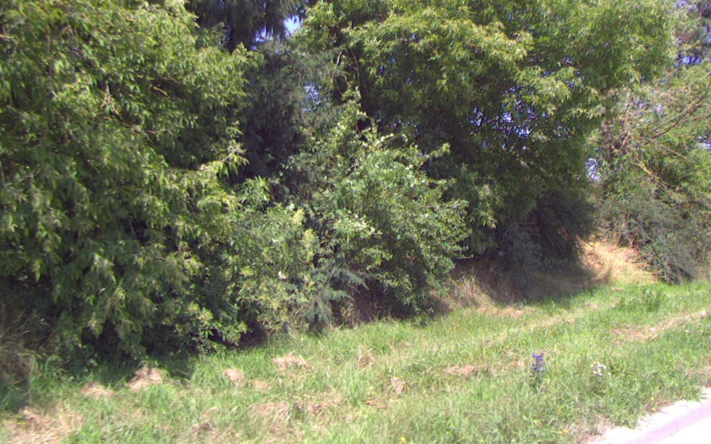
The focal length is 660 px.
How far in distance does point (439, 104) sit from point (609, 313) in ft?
16.3

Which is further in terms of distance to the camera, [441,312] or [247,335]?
[441,312]

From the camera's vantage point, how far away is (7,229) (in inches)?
217

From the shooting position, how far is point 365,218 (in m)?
9.77

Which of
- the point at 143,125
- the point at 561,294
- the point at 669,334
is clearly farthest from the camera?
the point at 561,294

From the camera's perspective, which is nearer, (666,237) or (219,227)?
(219,227)

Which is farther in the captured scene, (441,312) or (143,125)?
(441,312)

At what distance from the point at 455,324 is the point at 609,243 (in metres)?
10.5

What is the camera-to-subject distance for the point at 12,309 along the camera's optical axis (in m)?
6.51

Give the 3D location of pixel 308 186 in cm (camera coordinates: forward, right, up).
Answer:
(985, -71, 51)

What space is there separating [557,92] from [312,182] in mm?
4450

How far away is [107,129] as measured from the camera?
6.08 meters

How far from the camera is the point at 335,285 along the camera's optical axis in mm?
9704

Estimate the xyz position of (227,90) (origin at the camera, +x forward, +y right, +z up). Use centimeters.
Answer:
(718, -140, 139)

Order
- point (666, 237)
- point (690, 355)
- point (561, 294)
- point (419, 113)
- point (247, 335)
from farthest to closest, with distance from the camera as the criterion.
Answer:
point (666, 237), point (561, 294), point (419, 113), point (247, 335), point (690, 355)

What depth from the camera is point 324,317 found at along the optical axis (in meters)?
9.46

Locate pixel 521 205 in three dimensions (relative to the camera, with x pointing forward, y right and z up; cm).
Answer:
(1429, 348, 33)

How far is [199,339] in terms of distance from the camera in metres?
7.21

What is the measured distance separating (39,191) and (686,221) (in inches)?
780

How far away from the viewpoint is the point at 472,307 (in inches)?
478

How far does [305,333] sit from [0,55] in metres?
4.98

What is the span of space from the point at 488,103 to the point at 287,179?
4941mm

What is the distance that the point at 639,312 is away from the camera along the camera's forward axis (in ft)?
39.1
